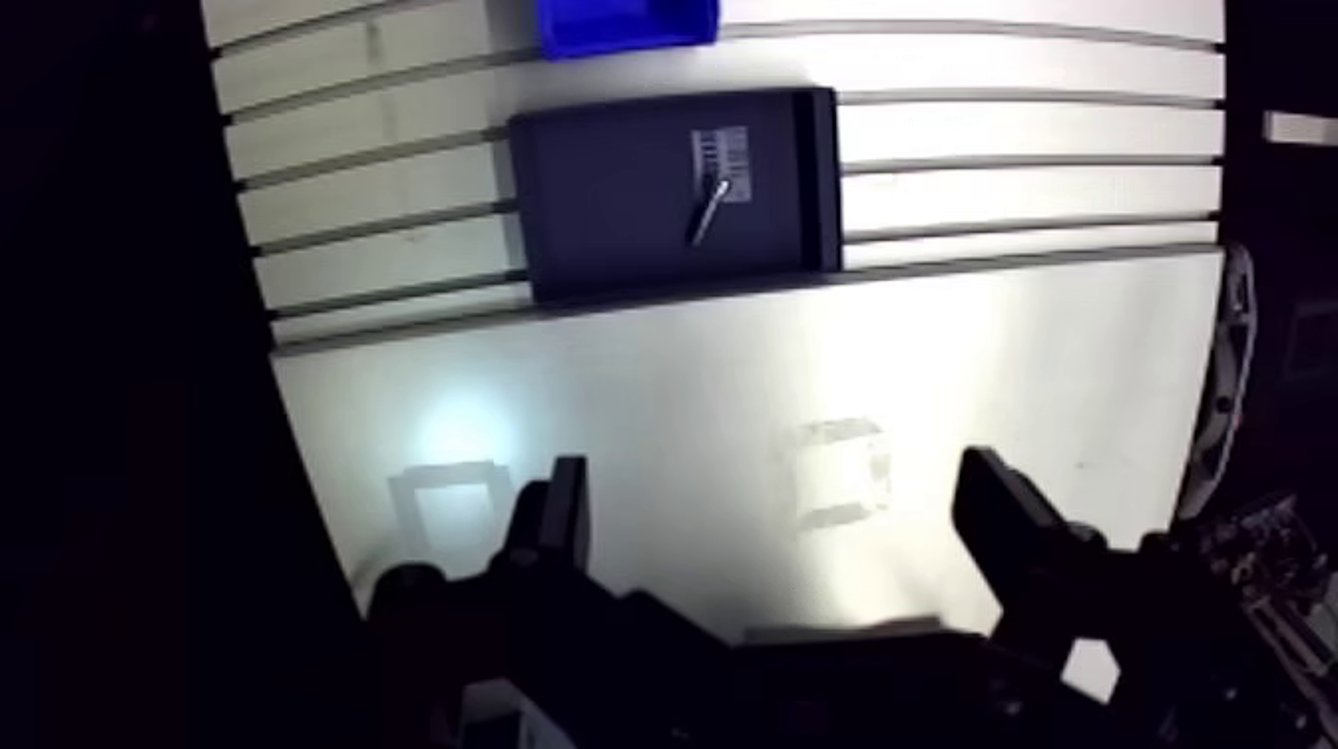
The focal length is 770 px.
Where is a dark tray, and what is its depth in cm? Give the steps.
Position in the image: (586, 188)
Edge pixels: (518, 213), (840, 173)
Size in the image = sqrt((840 - 518)**2 + (213 - 173)**2) = 324 px
True size ~ 21.1 cm
Depth = focal length * true size / size in the image = 770 * 21.1 / 324 = 50.1 cm
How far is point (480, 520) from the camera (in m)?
0.589
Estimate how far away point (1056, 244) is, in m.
0.529
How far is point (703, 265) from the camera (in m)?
0.518
